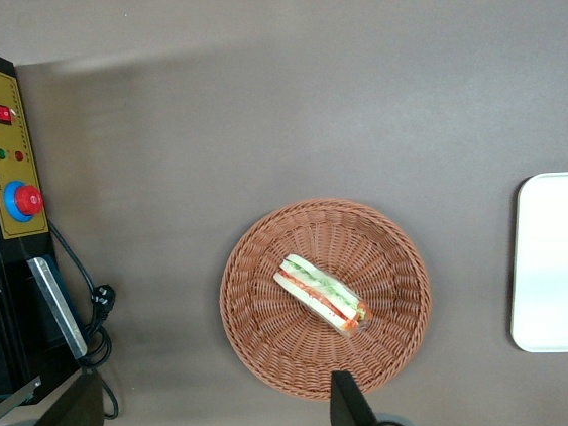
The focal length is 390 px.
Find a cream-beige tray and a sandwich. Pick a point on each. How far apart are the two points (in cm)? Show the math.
Cream-beige tray: at (550, 265), depth ≈ 56.9 cm
Sandwich: at (320, 296), depth ≈ 50.0 cm
Difference in the image plane ≈ 34.8 cm
Depth difference = 56.9 - 50.0 = 6.9 cm
Straight-line distance = √(difference in the image plane² + depth difference²) = √(34.8² + 6.9²) = 35.5 cm
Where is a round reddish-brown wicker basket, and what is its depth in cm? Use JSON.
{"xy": [254, 333], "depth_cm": 59.7}
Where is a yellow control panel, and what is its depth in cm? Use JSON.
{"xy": [3, 132], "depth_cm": 53.4}
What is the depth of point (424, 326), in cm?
54.7
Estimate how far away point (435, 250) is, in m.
0.582
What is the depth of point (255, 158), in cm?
58.3
